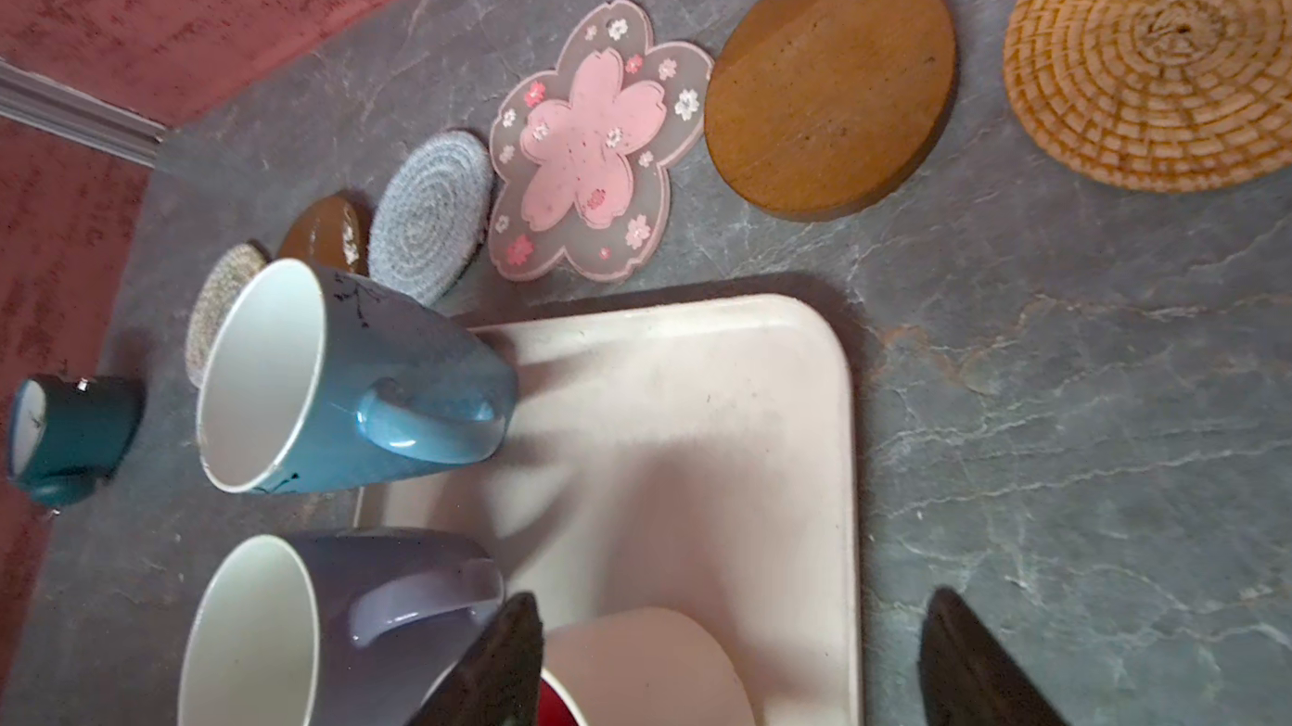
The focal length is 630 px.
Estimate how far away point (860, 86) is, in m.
0.250
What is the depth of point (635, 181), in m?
0.309
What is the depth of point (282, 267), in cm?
24.6
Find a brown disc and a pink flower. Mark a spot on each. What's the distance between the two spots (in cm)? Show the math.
Brown disc: at (831, 86), depth ≈ 25.7 cm
Pink flower: at (590, 145), depth ≈ 33.1 cm
Difference in the image plane ≈ 11.5 cm
Depth difference = 33.1 − 25.7 = 7.4 cm
Distance = √(difference in the image plane² + depth difference²) = √(11.5² + 7.4²) = 13.7 cm
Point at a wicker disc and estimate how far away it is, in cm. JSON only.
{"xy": [1207, 29], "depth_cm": 20.1}
